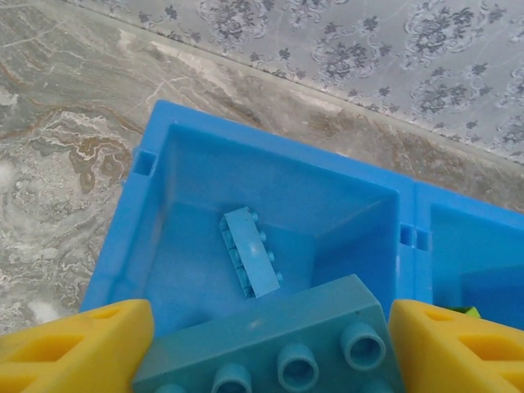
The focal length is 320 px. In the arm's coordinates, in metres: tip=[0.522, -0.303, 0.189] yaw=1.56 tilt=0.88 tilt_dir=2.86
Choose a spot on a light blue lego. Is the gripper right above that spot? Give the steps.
Light blue lego: pixel (260, 337)
Spot straight below the gripper: (270, 317)
Error right in the image ≈ -0.009 m
Error up in the image ≈ -0.005 m
Image right, in the arm's axes = (cos(yaw), sin(yaw)) = (cos(1.56), sin(1.56)) = (0.011, 1.000)
Image up, in the arm's axes = (-sin(yaw), cos(yaw)) = (-1.000, 0.011)
Move = error right × image right + error up × image up = -0.009 × (0.011, 1.000) + (-0.005) × (-1.000, 0.011) = (0.005, -0.009) m
New position = tip + move = (0.522, -0.303) + (0.005, -0.009) = (0.527, -0.312) m
Length of the move = √(0.005² + (-0.009)²) = 0.010 m
Lined up (within 0.02 m)? 0.010 < 0.02, so yes
